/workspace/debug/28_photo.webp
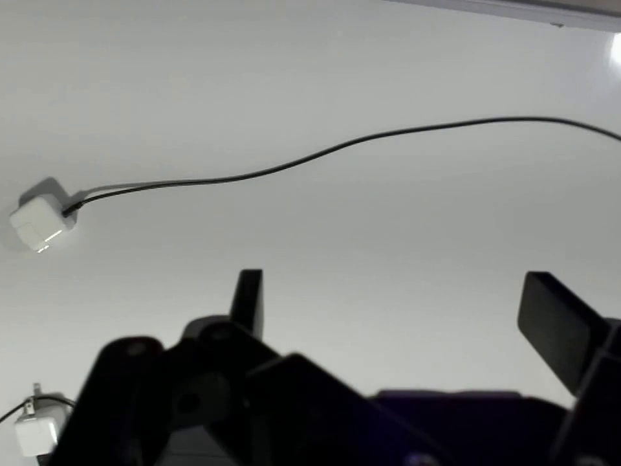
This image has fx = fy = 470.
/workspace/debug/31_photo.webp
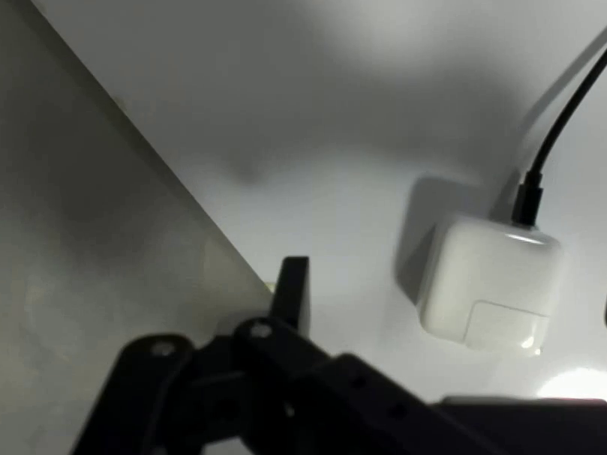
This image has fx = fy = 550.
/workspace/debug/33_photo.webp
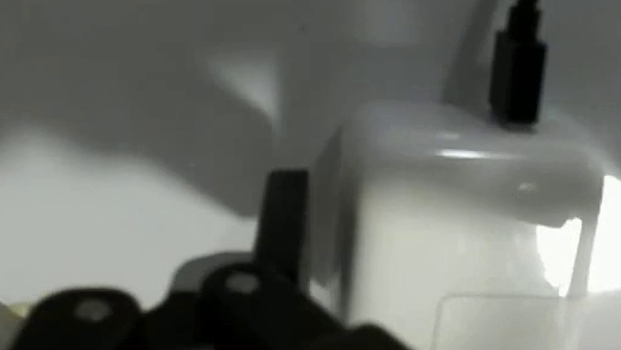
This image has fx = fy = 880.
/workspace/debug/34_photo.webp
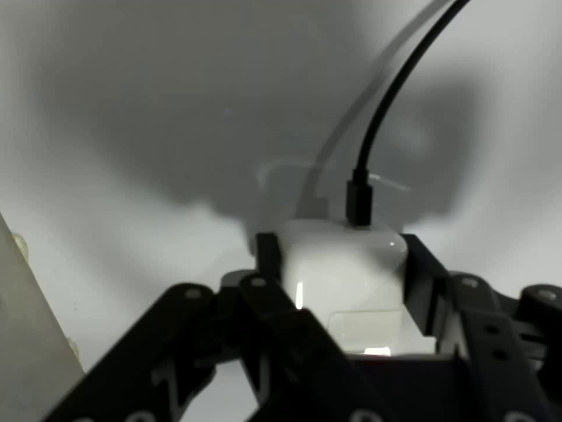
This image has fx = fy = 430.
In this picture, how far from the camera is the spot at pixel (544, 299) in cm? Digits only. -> 11.8
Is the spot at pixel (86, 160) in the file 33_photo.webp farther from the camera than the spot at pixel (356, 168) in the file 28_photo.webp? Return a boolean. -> false
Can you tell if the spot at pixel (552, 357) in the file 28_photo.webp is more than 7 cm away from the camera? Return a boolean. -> true
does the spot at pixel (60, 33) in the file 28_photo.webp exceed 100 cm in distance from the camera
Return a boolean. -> false
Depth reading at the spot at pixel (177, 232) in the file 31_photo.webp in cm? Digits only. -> 24.3
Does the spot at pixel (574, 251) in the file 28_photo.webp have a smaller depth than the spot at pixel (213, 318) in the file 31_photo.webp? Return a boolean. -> false
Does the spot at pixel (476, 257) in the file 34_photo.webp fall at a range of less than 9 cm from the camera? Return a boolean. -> false
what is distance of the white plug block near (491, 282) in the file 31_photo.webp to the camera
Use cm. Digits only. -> 19.0
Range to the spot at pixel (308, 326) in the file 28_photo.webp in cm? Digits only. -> 55.8
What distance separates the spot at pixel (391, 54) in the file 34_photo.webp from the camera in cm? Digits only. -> 16.5
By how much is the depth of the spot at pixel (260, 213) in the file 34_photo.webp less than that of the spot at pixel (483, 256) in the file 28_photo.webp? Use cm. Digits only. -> 38.6
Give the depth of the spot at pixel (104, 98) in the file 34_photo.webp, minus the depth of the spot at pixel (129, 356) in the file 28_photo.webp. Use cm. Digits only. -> 6.5
